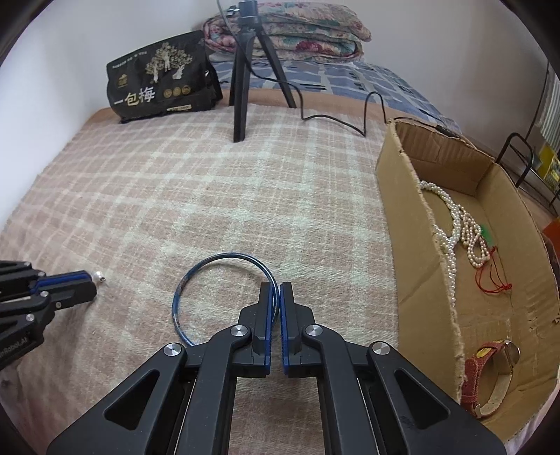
From the lens, pixel column 335, row 227 is about 164mm away.
From the lens, pixel column 201, row 62 is about 248mm away.
From the lens, pixel column 363, row 362 is about 64mm away.
From the lens, pixel column 157, row 205 is about 179mm away.
From the lens, pixel column 326, row 301 is about 130mm away.
